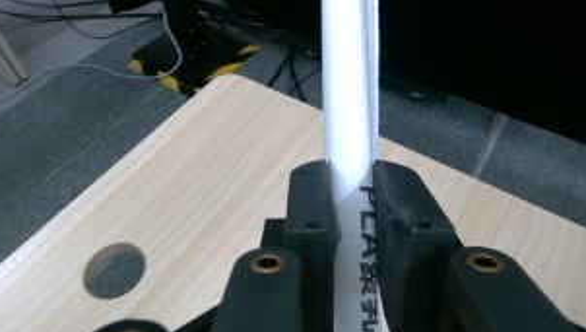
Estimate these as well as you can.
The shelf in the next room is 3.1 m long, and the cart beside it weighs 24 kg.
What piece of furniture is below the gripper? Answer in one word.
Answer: Table
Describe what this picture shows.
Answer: A black gripper holds a long white object with dark lettering above a light wooden tabletop, with grey carpet and cables in the background.
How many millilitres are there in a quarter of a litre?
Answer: There are 250 millilitres in a quarter of a litre.
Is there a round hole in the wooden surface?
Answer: Yes, there is one.
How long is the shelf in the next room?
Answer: The shelf in the next room is 3.1 m long.
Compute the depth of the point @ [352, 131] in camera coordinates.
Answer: 3.9 inches
